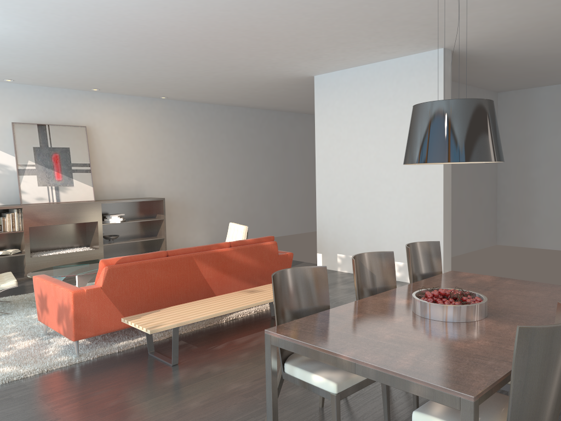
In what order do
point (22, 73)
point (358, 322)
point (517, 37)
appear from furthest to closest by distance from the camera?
point (22, 73) > point (517, 37) > point (358, 322)

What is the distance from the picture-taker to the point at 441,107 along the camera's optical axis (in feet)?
8.77

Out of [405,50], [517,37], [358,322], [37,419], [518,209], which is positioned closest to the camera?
[358,322]

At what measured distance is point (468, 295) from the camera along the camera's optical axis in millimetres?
2968

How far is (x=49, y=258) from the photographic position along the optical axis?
7813mm

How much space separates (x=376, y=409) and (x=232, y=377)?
1140 mm

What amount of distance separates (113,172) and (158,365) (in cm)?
597

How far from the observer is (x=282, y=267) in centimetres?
569

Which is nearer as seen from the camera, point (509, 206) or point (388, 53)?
point (388, 53)

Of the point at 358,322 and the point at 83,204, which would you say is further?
the point at 83,204

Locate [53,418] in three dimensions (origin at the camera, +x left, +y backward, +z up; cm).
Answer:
(148, -317, -138)

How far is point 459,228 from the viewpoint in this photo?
29.5ft

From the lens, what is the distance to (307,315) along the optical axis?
308cm

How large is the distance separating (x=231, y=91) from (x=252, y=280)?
4893 millimetres

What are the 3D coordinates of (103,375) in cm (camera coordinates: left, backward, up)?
(140, -385, -134)

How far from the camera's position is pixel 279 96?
32.3 feet

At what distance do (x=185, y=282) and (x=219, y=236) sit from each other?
627 centimetres

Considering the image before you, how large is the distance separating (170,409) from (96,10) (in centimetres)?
363

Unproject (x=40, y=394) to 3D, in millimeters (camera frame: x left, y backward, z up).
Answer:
(1745, -3530, -1366)

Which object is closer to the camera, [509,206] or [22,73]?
[22,73]

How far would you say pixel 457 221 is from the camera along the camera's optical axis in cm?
894

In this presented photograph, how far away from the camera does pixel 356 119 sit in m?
7.33

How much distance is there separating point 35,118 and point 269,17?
524 cm
